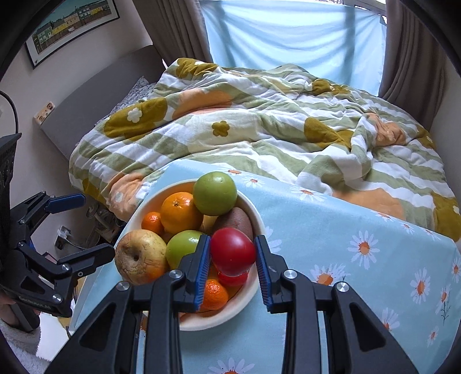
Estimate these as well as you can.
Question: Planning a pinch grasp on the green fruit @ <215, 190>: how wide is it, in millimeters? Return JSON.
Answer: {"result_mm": 52}

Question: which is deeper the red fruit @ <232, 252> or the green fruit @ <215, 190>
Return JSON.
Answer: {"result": "green fruit"}

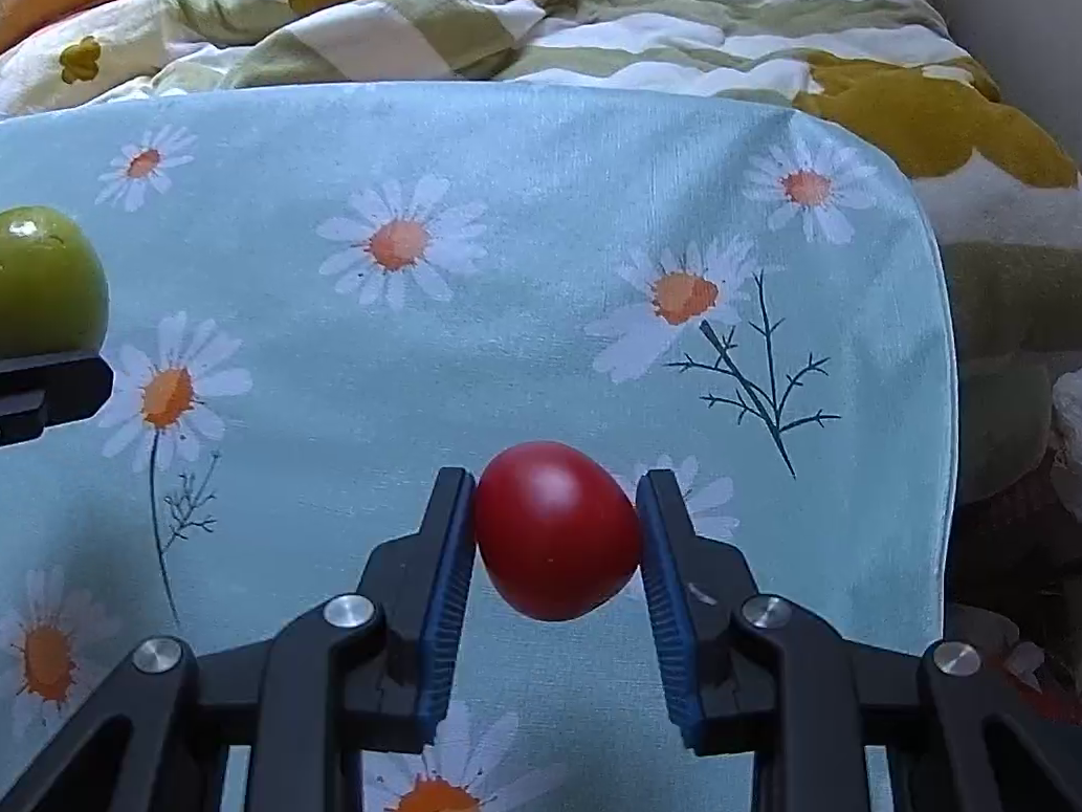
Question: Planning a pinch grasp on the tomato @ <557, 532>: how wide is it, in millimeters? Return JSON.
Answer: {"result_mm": 28}

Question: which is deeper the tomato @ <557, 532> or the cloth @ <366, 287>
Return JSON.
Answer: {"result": "cloth"}

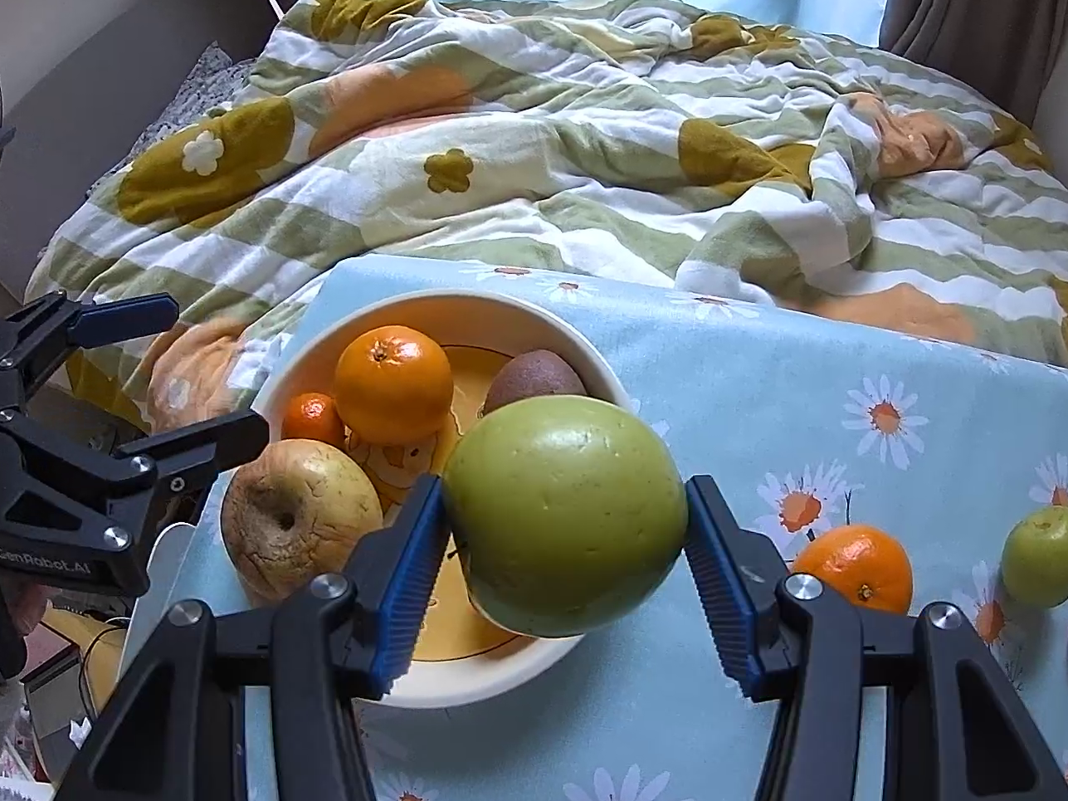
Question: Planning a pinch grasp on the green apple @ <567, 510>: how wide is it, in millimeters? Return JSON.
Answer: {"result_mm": 49}

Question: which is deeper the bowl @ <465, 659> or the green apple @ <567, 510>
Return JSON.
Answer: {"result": "bowl"}

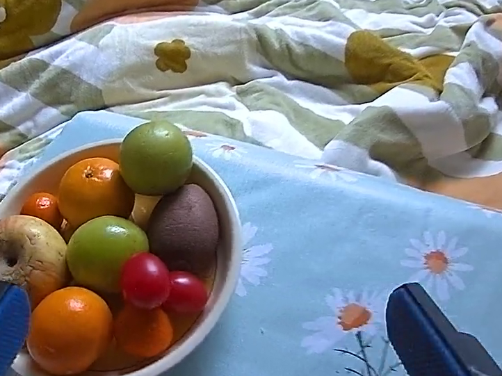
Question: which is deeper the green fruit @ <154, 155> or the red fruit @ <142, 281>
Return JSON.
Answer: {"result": "green fruit"}

